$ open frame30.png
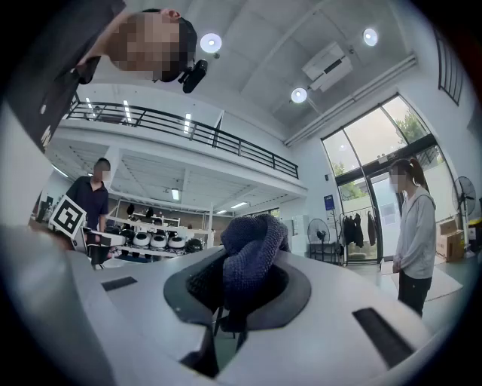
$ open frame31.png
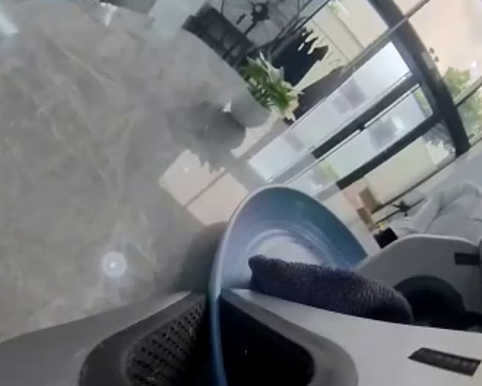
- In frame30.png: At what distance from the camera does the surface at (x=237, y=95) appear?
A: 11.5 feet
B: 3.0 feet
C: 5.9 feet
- A
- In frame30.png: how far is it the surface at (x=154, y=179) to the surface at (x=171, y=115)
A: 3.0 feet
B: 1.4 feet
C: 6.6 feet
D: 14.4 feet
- C
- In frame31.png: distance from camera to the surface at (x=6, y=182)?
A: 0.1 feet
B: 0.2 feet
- B
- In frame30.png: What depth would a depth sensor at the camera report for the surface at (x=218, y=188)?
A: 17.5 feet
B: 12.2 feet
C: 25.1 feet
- B
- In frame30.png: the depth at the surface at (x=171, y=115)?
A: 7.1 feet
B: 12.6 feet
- A
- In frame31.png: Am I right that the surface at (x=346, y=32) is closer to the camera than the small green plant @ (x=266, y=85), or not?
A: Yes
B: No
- B
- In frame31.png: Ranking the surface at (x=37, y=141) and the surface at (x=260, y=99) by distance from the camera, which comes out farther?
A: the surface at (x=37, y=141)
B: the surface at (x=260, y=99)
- B
